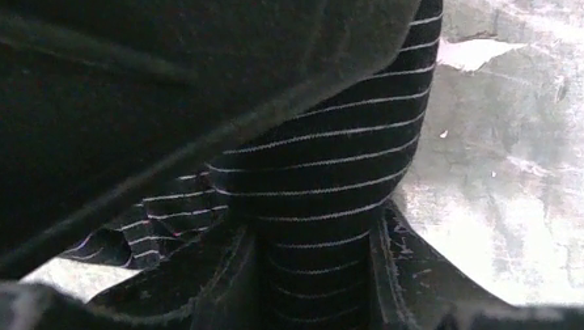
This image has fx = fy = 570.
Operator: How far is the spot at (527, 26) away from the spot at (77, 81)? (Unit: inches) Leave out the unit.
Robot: 4.0
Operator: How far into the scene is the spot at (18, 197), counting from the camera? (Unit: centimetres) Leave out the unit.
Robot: 7.4
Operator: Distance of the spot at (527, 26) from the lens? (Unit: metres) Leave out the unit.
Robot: 0.128
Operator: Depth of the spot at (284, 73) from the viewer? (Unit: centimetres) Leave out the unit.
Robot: 8.1
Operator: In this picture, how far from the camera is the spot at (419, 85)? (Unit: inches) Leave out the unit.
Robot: 4.2
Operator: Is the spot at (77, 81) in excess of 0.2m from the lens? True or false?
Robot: False
